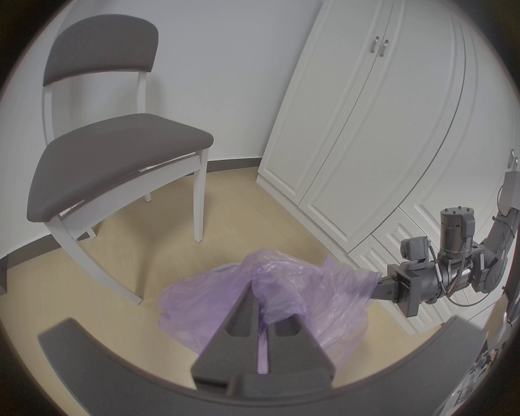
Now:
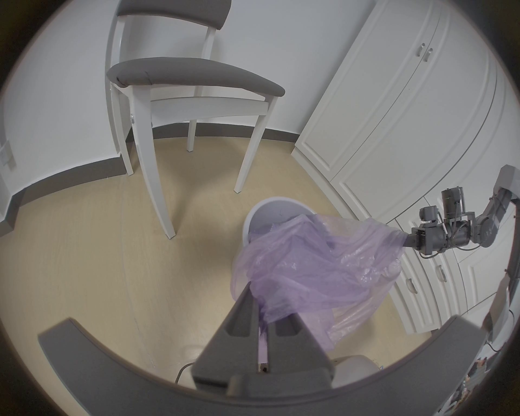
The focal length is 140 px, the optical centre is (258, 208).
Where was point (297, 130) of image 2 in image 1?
[259, 153]
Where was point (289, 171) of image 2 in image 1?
[255, 201]
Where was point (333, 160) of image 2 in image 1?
[297, 183]
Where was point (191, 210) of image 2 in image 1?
[153, 270]
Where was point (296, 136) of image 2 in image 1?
[259, 160]
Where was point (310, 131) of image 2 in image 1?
[270, 154]
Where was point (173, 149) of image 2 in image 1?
[131, 201]
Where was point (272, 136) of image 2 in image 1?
[234, 164]
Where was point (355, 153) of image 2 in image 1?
[318, 172]
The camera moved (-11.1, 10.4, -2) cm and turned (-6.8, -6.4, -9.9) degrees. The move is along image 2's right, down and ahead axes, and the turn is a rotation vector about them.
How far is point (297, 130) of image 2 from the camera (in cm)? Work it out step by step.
In image 1: (259, 153)
Lens distortion: too large to triangulate
Estimated depth ≈ 115.6 cm
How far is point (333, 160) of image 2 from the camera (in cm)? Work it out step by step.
In image 1: (297, 183)
Lens distortion: too large to triangulate
Estimated depth ≈ 77.5 cm
